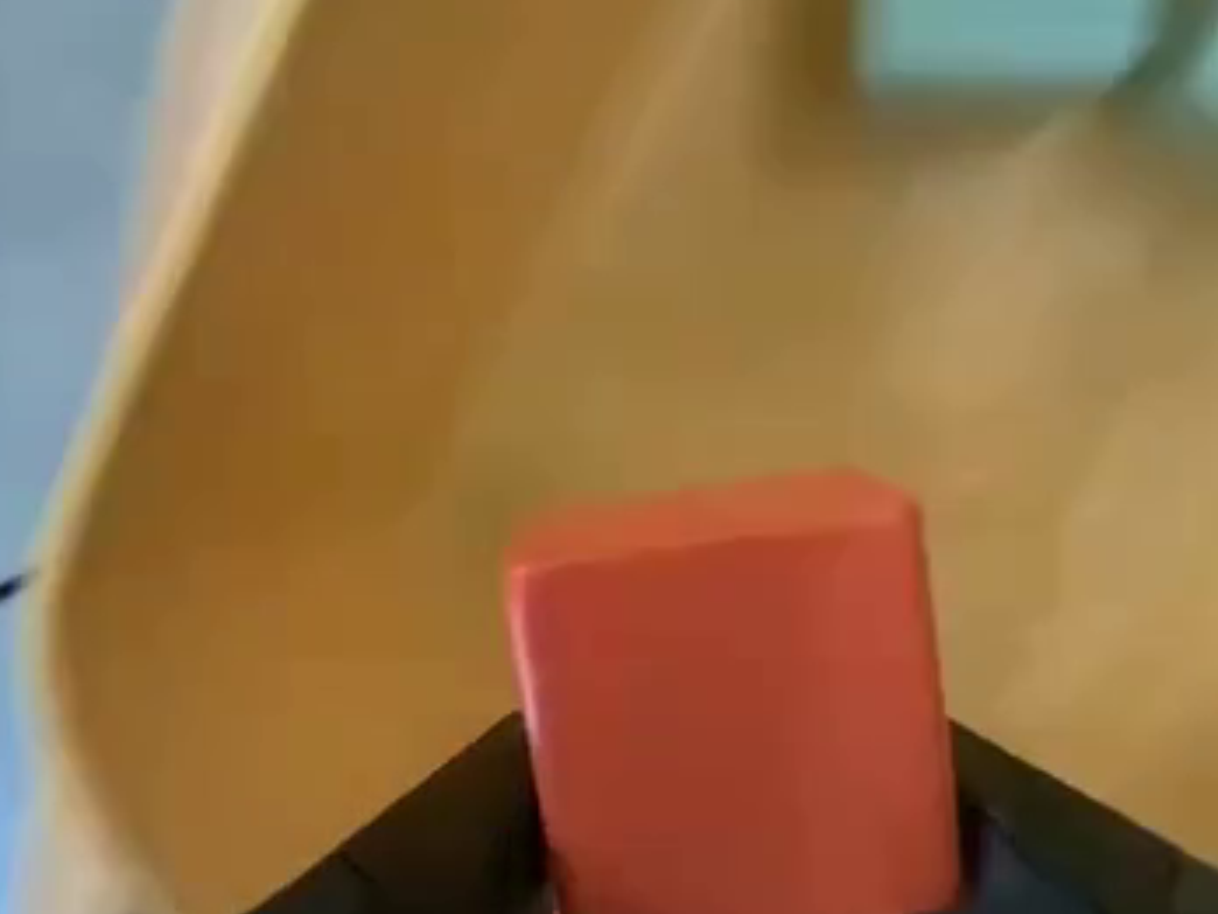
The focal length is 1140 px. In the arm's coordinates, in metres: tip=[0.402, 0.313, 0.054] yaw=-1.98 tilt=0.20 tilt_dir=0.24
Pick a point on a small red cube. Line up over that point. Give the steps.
Small red cube: pixel (736, 709)
Spot straight below the gripper: (735, 768)
Offset right in the image ≈ 0.001 m
Offset up in the image ≈ 0.015 m
Image right, in the arm's axes = (cos(yaw), sin(yaw)) = (cos(-1.98), sin(-1.98)) = (-0.398, -0.917)
Image up, in the arm's axes = (-sin(yaw), cos(yaw)) = (0.917, -0.398)
Move = offset right · image right + offset up · image up = 0.001 · (-0.398, -0.917) + 0.015 · (0.917, -0.398) = (0.013, -0.007) m
Goal = tip + move = (0.402, 0.313) + (0.013, -0.007) = (0.415, 0.306) m
Length of the move = √(0.013² + (-0.007)²) = 0.015 m
Lined up before the move (within 0.02 m)? 0.015 < 0.02, so yes
